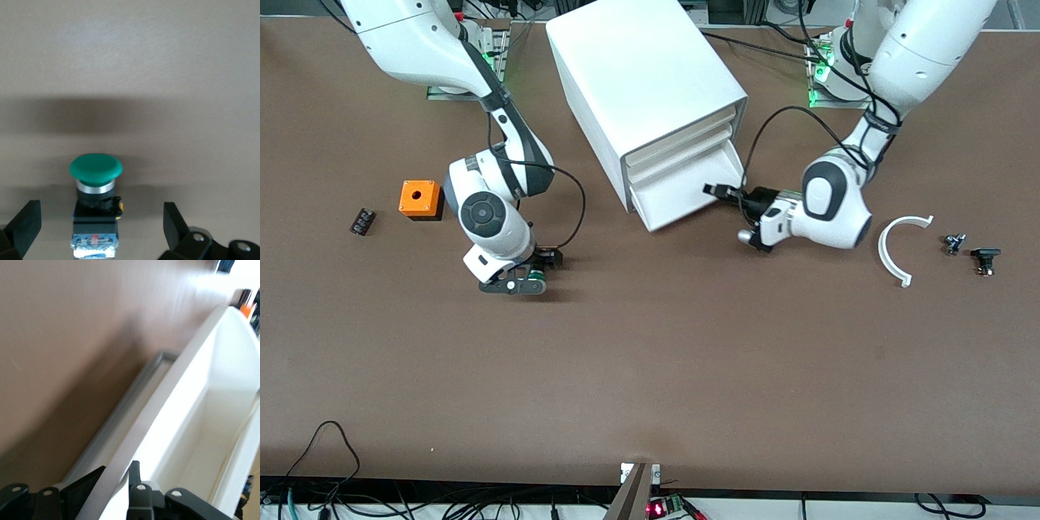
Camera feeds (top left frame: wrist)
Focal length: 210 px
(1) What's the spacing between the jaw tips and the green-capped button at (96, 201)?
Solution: It's 1.6 centimeters.
